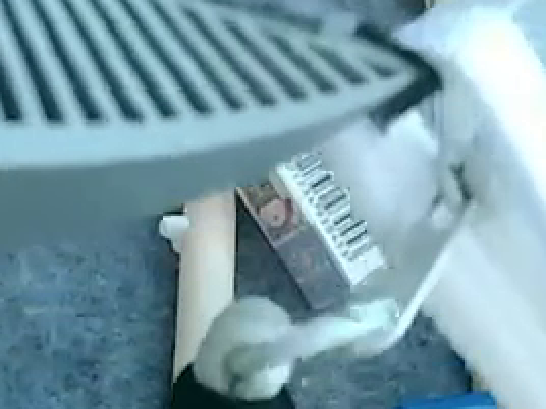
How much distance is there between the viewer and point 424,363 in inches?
7.81

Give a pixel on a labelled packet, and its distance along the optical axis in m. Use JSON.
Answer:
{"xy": [316, 218], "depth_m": 0.192}

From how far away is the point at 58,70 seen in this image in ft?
0.25

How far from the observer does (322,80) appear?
0.10m

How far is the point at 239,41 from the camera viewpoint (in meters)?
0.09

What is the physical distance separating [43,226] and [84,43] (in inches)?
0.63

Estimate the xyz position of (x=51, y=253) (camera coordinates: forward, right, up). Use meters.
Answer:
(0.197, -0.048, -0.011)

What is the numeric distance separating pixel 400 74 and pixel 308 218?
0.09 m

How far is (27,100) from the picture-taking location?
0.242 ft

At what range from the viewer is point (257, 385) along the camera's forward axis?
113mm

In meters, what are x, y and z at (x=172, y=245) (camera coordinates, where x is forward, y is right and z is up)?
(0.202, -0.022, -0.009)

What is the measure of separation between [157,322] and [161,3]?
0.12 metres

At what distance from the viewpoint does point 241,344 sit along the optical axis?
11.2cm

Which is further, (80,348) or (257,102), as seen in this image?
(80,348)

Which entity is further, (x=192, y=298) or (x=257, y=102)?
(x=192, y=298)

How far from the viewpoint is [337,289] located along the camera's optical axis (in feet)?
0.64

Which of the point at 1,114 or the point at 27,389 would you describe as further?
the point at 27,389
